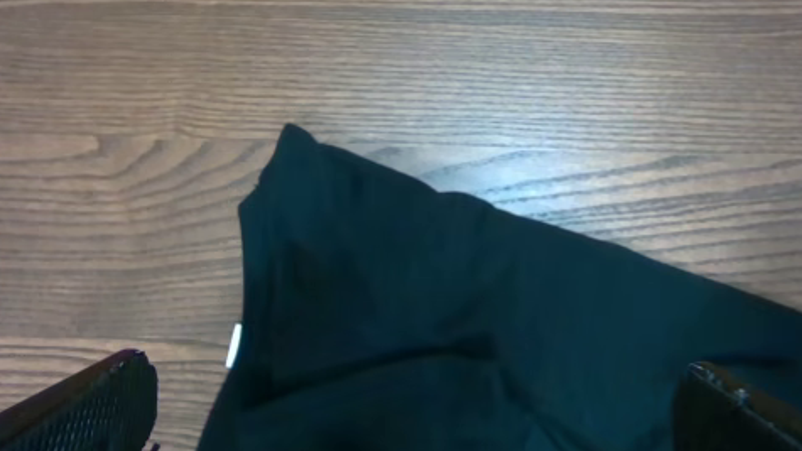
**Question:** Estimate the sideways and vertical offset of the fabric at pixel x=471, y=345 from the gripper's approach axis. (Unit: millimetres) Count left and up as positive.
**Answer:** (-32, -155)

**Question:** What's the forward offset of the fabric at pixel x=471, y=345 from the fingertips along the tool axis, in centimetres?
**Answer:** 18.2

